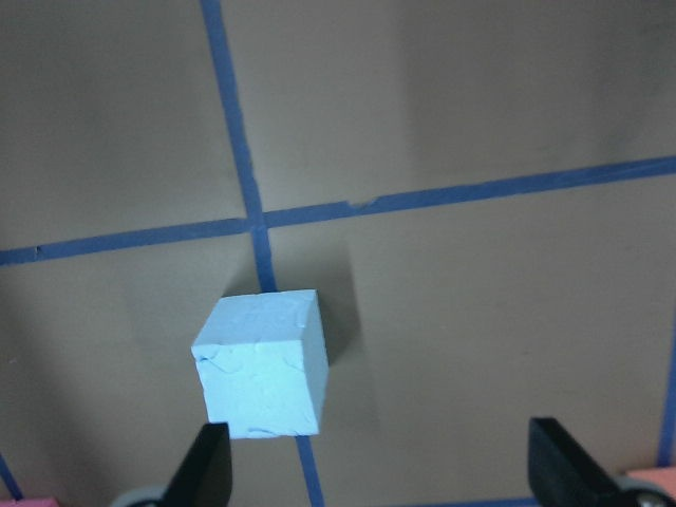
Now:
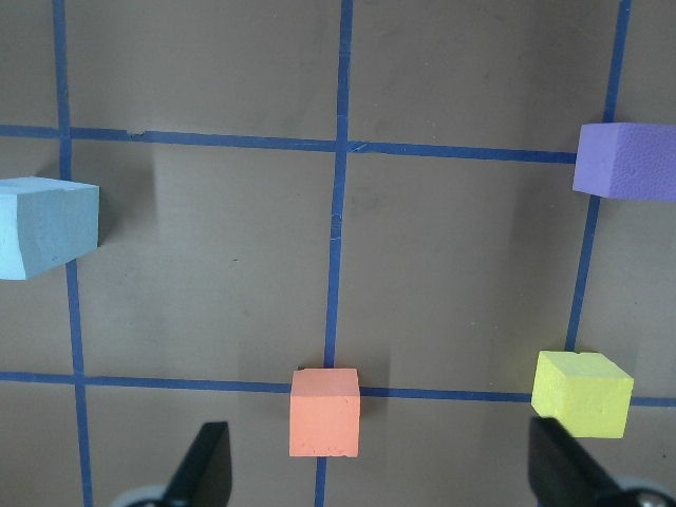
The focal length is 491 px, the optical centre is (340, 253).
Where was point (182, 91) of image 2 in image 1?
[432, 123]
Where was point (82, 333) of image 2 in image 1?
[320, 470]
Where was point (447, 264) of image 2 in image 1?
out of view
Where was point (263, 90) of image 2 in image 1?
[571, 93]
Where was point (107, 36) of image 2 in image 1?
[299, 59]
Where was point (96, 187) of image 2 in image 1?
[314, 292]
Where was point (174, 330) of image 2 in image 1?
[445, 452]
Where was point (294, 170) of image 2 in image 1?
[624, 212]
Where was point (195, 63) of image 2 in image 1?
[452, 73]
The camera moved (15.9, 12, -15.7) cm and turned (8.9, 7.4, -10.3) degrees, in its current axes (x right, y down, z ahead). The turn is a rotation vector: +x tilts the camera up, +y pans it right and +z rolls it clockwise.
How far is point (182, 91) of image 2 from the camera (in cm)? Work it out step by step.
Match in image 1: (432, 123)
Lens distortion: small
Without the rotation = (432, 123) rotated by (-8.9, -7.4, 10.3) degrees = (380, 215)
Disparity in x = 380 − 182 = 198 px
Pixels from centre = 380 − 340 = 40 px
Depth = (focal length × move right − pixels from centre × move ahead) ÷ disparity = (491 × 15.9 − 40 × (-15.7)) ÷ 198 = (7806.9 − (-628)) ÷ 198 = 8434.9 ÷ 198 = 42.6 cm
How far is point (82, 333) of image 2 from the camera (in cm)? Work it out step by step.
Match in image 1: (320, 470)
Lens distortion: small
Without the rotation = (320, 470) rotated by (-8.9, -7.4, 10.3) degrees = (201, 560)
Disparity in y = 560 − 333 = 227 px
Pixels from centre = 560 − 253 = 307 px
Depth = (focal length × move down − pixels from centre × move ahead) ÷ disparity = (491 × 12 − 307 × (-15.7)) ÷ 227 = (5892 − (-4819.9)) ÷ 227 = 10711.9 ÷ 227 = 47.2 cm
